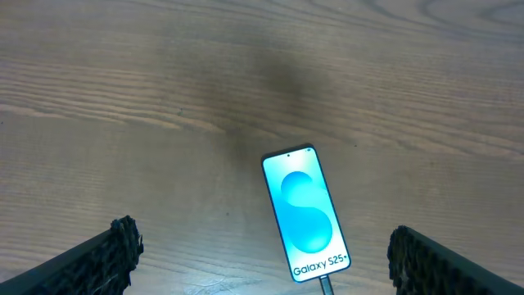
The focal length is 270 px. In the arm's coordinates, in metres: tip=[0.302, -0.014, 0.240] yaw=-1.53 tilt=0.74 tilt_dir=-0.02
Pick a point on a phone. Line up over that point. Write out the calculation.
Phone: pixel (315, 248)
Going straight down, the gripper lands at: (251, 230)
Gap right in the picture ≈ 0.078 m
Gap up in the picture ≈ -0.021 m
Picture right, in the arm's axes = (cos(yaw), sin(yaw)) = (cos(-1.53), sin(-1.53)) = (0.041, -0.999)
Picture up, in the arm's axes = (-sin(yaw), cos(yaw)) = (0.999, 0.041)
Move = gap right · picture right + gap up · picture up = 0.078 · (0.041, -0.999) + (-0.021) · (0.999, 0.041) = (-0.018, -0.079) m
Target = tip + move = (0.302, -0.014) + (-0.018, -0.079) = (0.284, -0.093) m
Distance to move = √((-0.018)² + (-0.079)²) = 0.081 m
Lined up to begin with (within 0.02 m)? 0.081 ≥ 0.02, so no
